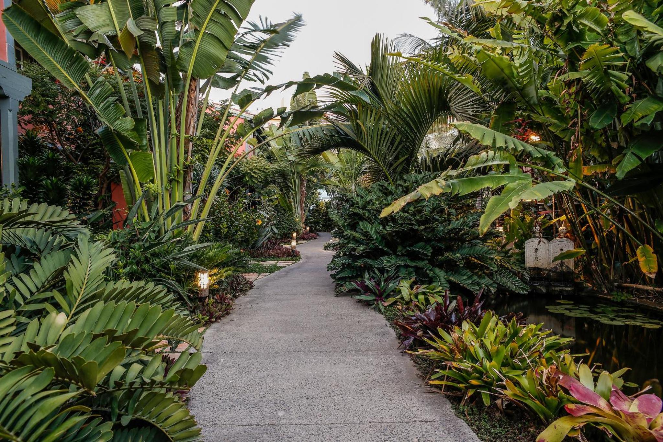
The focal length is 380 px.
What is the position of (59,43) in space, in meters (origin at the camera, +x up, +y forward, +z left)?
(2.09, 4.46, 3.20)

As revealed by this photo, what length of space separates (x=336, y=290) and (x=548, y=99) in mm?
4073

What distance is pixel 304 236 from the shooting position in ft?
64.0

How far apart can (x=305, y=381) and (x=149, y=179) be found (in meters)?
3.49

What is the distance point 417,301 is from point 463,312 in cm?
88

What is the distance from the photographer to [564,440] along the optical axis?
6.89 feet

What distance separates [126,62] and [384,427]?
5.23m

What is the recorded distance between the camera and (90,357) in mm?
1347

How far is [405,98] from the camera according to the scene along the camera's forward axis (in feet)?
20.3

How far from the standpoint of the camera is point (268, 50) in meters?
6.56

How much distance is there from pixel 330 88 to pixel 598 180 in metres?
4.44

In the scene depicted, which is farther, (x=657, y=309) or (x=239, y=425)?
(x=657, y=309)

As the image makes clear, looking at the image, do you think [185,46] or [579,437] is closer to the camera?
[579,437]

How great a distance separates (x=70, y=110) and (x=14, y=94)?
2390 millimetres

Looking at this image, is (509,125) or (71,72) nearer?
(71,72)

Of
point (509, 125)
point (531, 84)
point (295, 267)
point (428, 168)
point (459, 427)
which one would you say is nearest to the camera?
point (459, 427)

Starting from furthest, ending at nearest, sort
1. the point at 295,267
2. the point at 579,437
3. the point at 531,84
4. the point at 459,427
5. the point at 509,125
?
the point at 295,267, the point at 509,125, the point at 531,84, the point at 459,427, the point at 579,437

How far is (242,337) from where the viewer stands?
4.06m

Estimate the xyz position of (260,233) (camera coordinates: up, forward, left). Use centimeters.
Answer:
(-38, 1160, 218)

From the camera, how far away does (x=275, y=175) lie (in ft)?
52.3

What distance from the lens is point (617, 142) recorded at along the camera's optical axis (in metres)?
5.23

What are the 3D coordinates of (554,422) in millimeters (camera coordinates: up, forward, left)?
(-1050, 1972, -1159)

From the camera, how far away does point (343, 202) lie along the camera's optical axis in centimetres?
794
